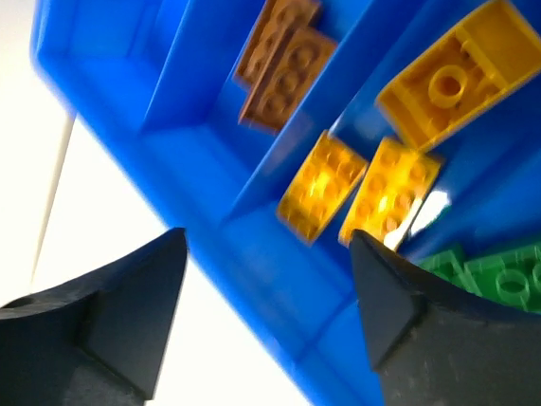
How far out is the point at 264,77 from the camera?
21.1 centimetres

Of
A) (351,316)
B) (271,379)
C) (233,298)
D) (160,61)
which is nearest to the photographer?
(233,298)

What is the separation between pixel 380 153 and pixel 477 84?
0.060 meters

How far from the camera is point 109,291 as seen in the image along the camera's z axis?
0.088m

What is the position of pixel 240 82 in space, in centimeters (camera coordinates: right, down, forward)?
(-2.0, -7.9, 24.3)

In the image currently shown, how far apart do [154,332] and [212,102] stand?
186mm

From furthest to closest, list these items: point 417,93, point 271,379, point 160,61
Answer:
point 271,379 → point 160,61 → point 417,93

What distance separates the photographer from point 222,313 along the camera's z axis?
33.3 cm

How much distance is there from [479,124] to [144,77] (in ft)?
0.773

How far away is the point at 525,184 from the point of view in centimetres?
17.3

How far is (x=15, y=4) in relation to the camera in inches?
15.09

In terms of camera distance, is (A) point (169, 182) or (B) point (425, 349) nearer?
(B) point (425, 349)

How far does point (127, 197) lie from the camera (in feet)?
1.225

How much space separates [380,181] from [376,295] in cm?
9.6

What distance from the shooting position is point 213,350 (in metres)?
0.355

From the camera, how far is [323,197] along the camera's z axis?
0.721 ft

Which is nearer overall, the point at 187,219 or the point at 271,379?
the point at 187,219

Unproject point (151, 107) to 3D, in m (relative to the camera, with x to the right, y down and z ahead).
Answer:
(-0.073, -0.058, 0.227)

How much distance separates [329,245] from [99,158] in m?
0.266

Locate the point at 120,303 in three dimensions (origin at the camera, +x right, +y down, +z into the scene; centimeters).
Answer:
(-3.7, 2.5, 9.5)

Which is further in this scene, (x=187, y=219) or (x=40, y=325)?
(x=187, y=219)

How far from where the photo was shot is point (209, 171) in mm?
249

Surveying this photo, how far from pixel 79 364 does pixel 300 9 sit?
0.641 feet
